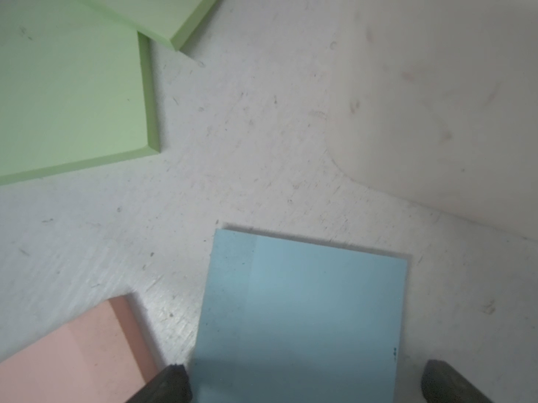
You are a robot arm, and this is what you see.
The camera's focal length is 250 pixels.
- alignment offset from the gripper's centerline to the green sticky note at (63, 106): left: 4.1 inches, then up: 3.3 inches
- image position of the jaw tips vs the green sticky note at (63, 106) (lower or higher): lower
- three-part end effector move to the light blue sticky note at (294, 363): right: 0.0 inches, then up: 0.0 inches, then forward: 0.1 inches
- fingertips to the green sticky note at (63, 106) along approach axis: 2.3 inches
